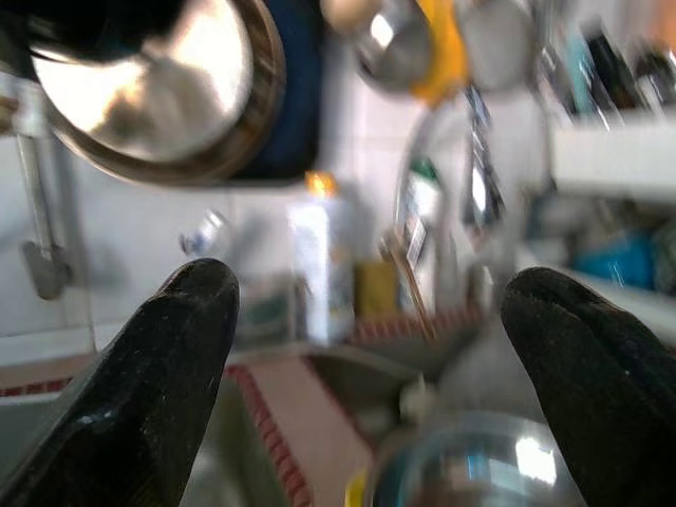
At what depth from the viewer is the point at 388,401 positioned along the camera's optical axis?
0.648 meters

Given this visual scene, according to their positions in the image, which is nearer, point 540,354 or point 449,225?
point 540,354

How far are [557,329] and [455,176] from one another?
2.264 ft

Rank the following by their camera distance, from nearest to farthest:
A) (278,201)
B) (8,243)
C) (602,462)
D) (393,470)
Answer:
1. (602,462)
2. (393,470)
3. (8,243)
4. (278,201)

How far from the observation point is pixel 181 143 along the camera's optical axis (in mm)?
472

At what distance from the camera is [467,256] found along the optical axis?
2.390 feet

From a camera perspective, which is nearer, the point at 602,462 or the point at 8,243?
the point at 602,462

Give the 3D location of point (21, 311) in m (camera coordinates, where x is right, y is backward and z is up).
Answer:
(-0.383, -0.503, -0.073)

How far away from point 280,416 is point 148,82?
37.7 centimetres

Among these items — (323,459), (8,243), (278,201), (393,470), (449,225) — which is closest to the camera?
(393,470)

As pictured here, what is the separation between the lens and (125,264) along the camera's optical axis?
541mm

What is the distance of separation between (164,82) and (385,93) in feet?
1.077

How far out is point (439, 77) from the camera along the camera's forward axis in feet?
2.119

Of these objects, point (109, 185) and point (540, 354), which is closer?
point (540, 354)

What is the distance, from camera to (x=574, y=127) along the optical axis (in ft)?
2.036

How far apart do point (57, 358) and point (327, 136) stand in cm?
46.3

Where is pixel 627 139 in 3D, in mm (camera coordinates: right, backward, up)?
(382, -558, 147)

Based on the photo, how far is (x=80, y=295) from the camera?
0.527 meters

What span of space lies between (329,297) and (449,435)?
0.331 metres

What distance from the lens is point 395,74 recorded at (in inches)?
23.21

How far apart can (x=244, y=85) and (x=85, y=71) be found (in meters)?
0.163

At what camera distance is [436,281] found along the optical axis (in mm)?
688

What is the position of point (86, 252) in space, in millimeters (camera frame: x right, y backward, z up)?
(-315, -519, -4)
